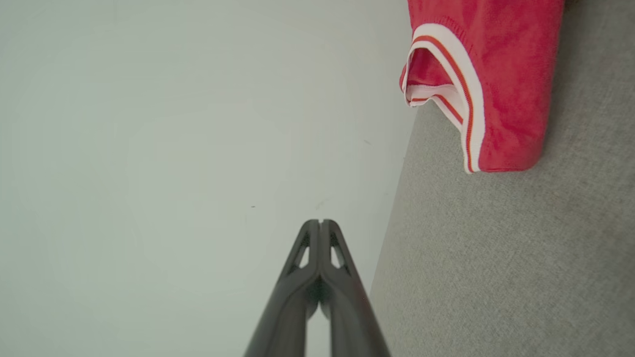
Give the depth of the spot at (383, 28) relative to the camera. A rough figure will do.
21 in
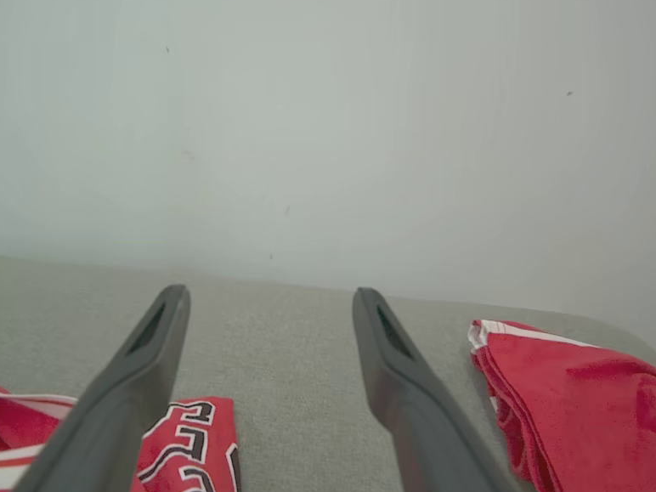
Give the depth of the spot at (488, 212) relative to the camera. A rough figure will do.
26 in
